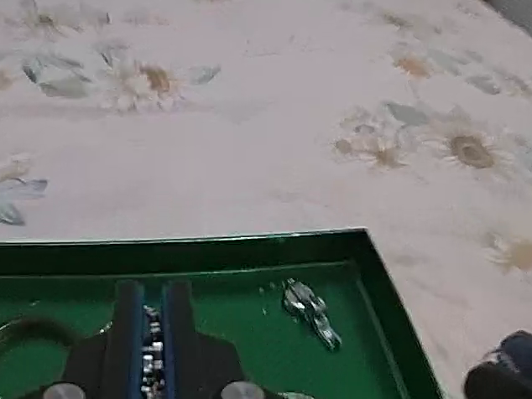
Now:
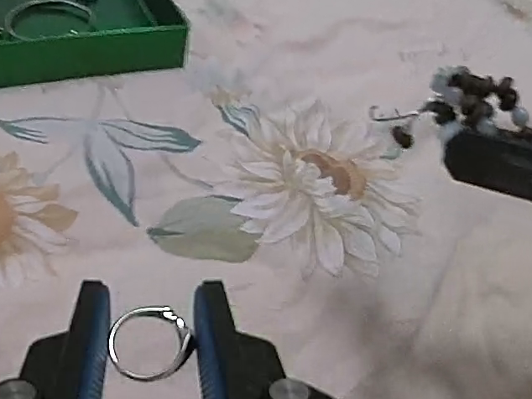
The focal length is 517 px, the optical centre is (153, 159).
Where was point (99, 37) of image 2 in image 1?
out of view
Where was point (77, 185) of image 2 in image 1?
out of view
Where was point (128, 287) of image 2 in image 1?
out of view
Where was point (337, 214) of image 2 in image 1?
out of view
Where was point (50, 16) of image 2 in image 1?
out of view
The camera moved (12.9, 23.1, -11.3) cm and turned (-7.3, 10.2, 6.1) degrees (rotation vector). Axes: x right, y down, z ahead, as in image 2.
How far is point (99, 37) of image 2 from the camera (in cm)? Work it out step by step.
In image 1: out of view, so can't triangulate
Depth ~ 33.4 cm
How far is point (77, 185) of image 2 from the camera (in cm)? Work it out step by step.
In image 1: out of view, so can't triangulate
Depth ~ 27.8 cm
